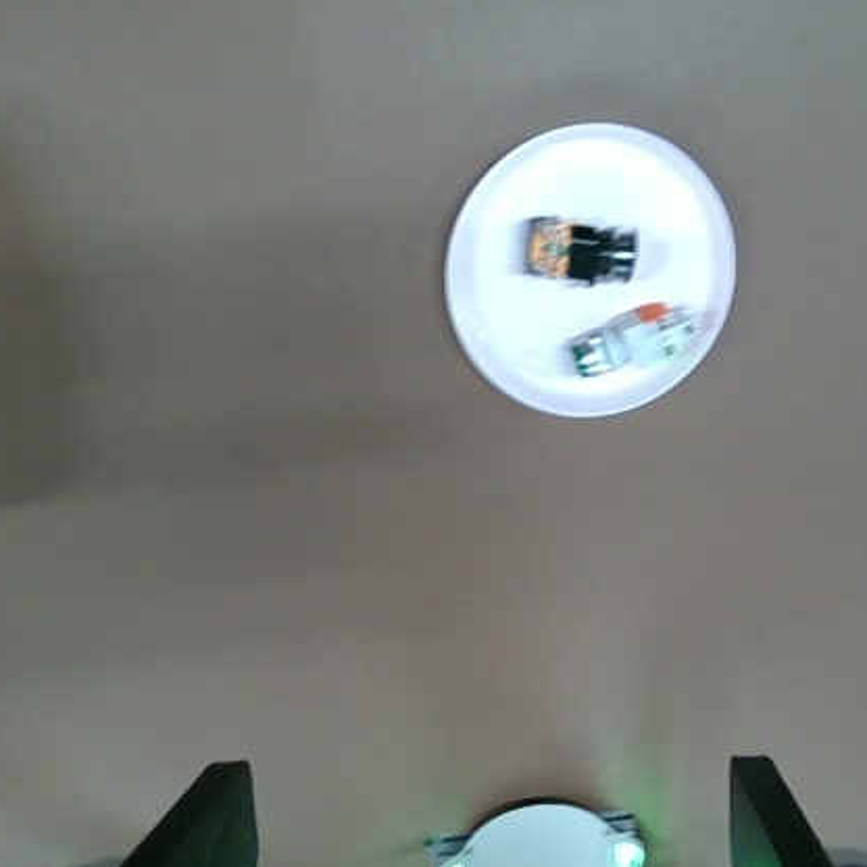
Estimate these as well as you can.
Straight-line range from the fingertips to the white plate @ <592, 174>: 41.7 centimetres.
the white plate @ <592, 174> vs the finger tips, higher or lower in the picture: Higher.
